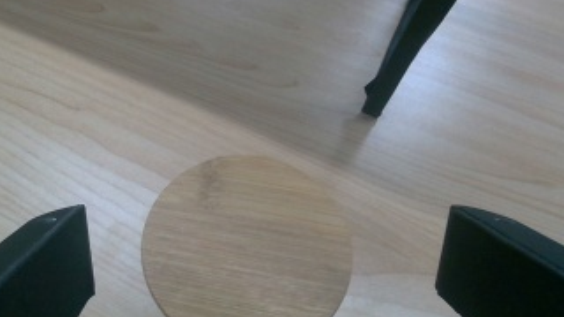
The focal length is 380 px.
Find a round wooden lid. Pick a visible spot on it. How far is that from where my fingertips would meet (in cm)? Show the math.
Where the fingertips would meet: pixel (262, 225), depth ≈ 11.2 cm
Round wooden lid: pixel (247, 249), depth ≈ 11.9 cm
Forward = object depth − fingertip depth = 11.9 − 11.2 = 0.7 cm
Right of the fingertips ≈ -0.4 cm
Down from the fingertips ≈ 0.8 cm
Distance = √(forward² + right² + down²) = √(0.7² + (-0.4)² + 0.8²) = 1.1 cm
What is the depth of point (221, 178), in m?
0.131
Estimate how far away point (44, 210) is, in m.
0.219
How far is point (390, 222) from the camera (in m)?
0.227
